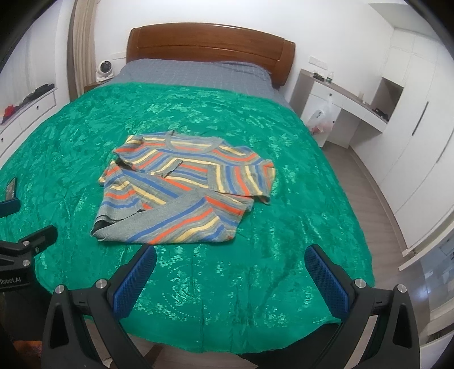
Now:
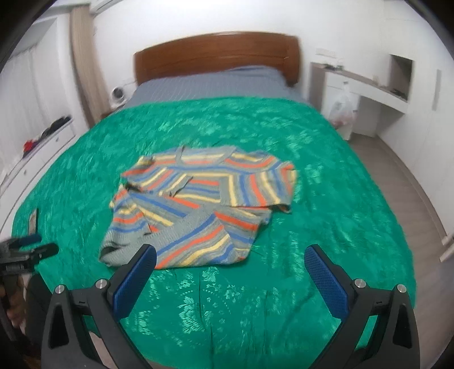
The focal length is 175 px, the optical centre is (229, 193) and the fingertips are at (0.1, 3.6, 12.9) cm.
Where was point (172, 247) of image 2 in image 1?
[165, 225]
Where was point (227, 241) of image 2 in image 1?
[218, 222]
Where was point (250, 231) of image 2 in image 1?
[236, 215]
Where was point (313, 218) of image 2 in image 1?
[288, 212]
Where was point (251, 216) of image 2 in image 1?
[237, 203]
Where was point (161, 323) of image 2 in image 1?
[153, 297]
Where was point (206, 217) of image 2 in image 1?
[197, 200]
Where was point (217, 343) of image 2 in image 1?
[207, 314]
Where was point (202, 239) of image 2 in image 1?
[193, 219]
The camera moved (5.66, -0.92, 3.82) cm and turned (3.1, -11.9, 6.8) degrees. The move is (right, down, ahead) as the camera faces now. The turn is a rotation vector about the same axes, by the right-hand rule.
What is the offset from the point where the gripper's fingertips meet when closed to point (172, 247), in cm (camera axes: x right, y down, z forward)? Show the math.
Match in image 1: (165, 225)
Lens distortion: small
Corrected for the turn = (165, 225) rotated by (-3.1, 11.9, -6.8) degrees = (208, 238)
Shift in x = 208 - 172 = 36 px
Pixels from centre = 208 - 229 = -21 px
Depth = (focal length × move right - pixels from centre × move ahead) / shift = (175 × 5.66 - (-21) × 3.82) / 36 = (990.5 - (-80.22)) / 36 = 1070.72 / 36 = 29.7 cm
Right of the camera ≈ -10.3 cm
Down from the camera ≈ 9.8 cm
Offset = (right, down, depth) - fingertips = (-10.3, 9.8, 29.7) - (0.1, 3.6, 12.9) = (-10.4, 6.2, 16.8) cm
If I closed now, would that point be between the fingertips? no
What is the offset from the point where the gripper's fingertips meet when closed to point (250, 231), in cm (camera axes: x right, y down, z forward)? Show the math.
Match in image 1: (236, 215)
Lens distortion: small
Corrected for the turn = (236, 215) rotated by (-3.1, 11.9, -6.8) degrees = (277, 222)
Shift in x = 277 - 250 = 27 px
Pixels from centre = 277 - 229 = 48 px
Depth = (focal length × move right - pixels from centre × move ahead) / shift = (175 × 5.66 - 48 × 3.82) / 27 = (990.5 - 183.36) / 27 = 807.14 / 27 = 29.9 cm
Right of the camera ≈ 3.7 cm
Down from the camera ≈ 6.6 cm
Offset = (right, down, depth) - fingertips = (3.7, 6.6, 29.9) - (0.1, 3.6, 12.9) = (3.6, 3.0, 17.0) cm
If I closed now, would that point be between the fingertips? no
